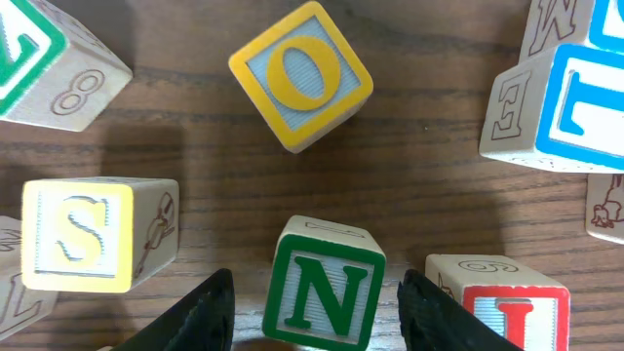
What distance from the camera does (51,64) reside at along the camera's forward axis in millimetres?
84

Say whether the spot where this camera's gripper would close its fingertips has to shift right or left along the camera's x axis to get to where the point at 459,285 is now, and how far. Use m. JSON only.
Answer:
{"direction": "right", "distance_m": 0.041}

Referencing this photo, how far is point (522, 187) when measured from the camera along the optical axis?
0.114 metres

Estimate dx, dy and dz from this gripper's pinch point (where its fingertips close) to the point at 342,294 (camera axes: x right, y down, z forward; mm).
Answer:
(8, -2, -11)

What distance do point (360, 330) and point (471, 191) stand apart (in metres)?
0.064

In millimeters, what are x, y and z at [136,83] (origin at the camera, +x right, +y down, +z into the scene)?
(-64, -33, 114)

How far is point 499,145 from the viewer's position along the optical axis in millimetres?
101

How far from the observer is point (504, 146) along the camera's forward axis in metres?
0.098

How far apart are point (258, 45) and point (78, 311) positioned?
116 millimetres

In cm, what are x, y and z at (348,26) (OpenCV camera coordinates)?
(1.2, -5.3, 11.3)

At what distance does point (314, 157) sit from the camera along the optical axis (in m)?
0.114

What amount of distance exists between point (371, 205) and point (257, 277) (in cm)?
4.9

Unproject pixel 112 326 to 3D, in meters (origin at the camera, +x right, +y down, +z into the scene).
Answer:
(-0.075, 0.056, 0.116)

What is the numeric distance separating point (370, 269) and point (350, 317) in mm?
14

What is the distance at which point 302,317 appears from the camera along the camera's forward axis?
0.277ft

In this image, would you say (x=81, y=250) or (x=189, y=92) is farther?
(x=189, y=92)

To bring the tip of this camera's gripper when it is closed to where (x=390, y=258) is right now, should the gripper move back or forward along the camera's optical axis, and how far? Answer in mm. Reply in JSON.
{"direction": "forward", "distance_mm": 20}

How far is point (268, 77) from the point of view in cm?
8.3

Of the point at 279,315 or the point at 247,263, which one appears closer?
the point at 279,315

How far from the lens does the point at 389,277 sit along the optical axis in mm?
115

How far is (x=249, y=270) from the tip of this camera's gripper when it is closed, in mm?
30

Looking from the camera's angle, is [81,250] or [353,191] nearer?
[81,250]

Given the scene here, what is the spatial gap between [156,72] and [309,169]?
0.214 feet

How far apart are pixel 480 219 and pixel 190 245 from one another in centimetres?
10.6

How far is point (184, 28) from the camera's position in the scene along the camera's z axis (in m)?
0.113
